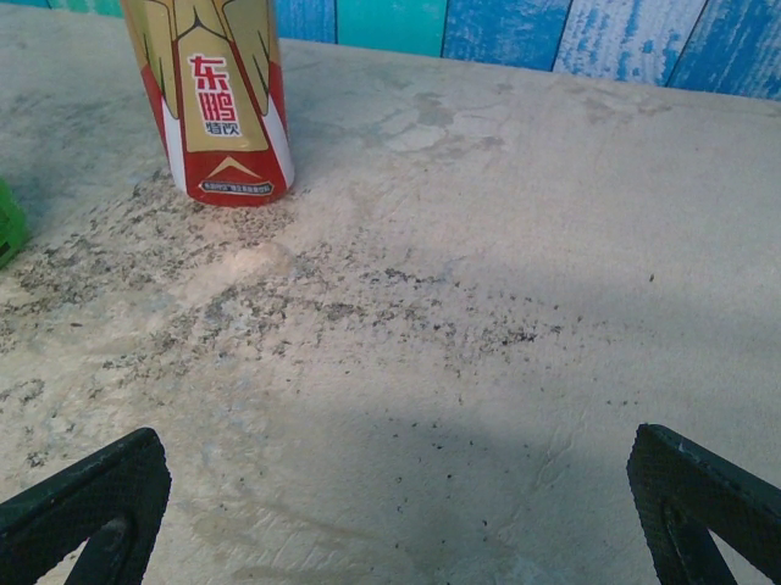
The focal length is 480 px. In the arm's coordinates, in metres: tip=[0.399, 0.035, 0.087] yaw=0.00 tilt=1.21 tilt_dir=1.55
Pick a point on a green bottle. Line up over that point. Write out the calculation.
Green bottle: at (12, 216)
Where the gripper would land: (384, 553)
Gap right in the picture: about -0.186 m
Gap up in the picture: about 0.140 m
Picture right, in the arm's axes = (cos(yaw), sin(yaw)) = (cos(0.00), sin(0.00)) = (1.000, 0.000)
Picture up, in the arm's axes = (-sin(yaw), cos(yaw)) = (0.000, 1.000)
Move = gap right * picture right + gap up * picture up = -0.186 * (1.000, 0.000) + 0.140 * (0.000, 1.000) = (-0.186, 0.140) m
Target = tip + move = (0.399, 0.035) + (-0.186, 0.140) = (0.213, 0.175) m
Distance to move = sqrt((-0.186)^2 + 0.140^2) = 0.233 m
Lined up before the move (within 0.02 m)? 0.233 >= 0.02, so no
